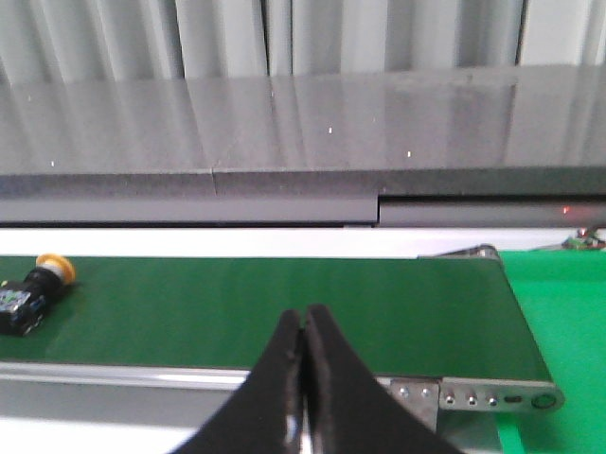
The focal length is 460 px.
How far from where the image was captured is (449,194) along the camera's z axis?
1.937ft

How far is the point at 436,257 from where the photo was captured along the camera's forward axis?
1.484 feet

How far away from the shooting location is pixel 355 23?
40.30 inches

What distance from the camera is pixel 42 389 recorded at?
43.8cm

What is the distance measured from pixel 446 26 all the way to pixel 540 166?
57.8cm

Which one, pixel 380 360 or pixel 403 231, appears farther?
pixel 403 231

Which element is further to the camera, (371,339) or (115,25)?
(115,25)

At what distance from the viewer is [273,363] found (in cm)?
8.6

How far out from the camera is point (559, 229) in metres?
0.597

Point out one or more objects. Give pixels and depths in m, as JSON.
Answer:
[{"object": "button", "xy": [30, 290], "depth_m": 0.413}]

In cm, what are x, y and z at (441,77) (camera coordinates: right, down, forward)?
(28.8, -29.9, 99.4)

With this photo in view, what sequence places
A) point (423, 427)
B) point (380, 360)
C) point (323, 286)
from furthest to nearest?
point (323, 286), point (380, 360), point (423, 427)

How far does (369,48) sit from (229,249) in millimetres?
648

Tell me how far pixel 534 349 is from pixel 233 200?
0.419m

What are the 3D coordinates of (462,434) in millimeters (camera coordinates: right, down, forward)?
(122, 170, 366)

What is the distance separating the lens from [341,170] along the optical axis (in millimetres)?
592

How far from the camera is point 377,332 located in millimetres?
372

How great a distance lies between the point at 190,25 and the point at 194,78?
0.123 metres
